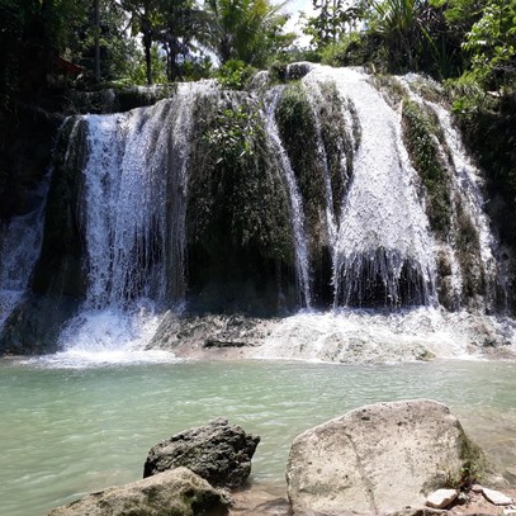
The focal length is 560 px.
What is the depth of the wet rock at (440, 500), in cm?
311.5
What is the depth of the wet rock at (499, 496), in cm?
314.1
